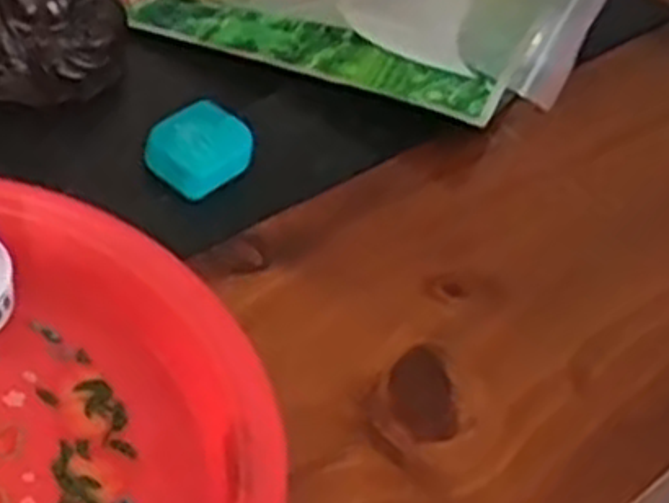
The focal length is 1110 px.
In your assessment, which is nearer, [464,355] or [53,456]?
[53,456]

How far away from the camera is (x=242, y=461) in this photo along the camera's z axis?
37.4cm

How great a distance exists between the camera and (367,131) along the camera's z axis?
0.56 metres

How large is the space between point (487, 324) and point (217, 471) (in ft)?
0.50

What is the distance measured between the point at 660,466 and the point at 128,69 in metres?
0.32

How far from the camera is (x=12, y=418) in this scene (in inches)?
15.32

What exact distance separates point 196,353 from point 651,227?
26.6 centimetres

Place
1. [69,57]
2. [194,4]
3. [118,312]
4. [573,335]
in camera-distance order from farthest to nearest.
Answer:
1. [194,4]
2. [69,57]
3. [573,335]
4. [118,312]

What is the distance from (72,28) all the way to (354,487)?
268mm

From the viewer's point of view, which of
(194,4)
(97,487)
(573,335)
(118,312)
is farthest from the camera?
(194,4)

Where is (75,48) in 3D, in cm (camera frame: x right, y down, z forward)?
(-12.6, -10.0, 53.6)

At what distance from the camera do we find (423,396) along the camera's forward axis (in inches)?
17.35

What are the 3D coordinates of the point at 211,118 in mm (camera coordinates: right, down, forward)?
(-57, -62, 516)

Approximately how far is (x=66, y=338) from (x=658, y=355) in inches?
9.84

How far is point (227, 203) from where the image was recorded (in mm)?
554

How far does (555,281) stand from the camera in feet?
1.69

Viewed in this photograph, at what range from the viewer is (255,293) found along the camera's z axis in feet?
1.52

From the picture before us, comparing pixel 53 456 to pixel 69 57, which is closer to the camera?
pixel 53 456

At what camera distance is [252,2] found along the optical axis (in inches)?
24.16

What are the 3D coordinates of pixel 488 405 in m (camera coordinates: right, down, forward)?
(0.059, 0.060, 0.445)

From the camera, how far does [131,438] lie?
1.285ft

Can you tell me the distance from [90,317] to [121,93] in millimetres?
175
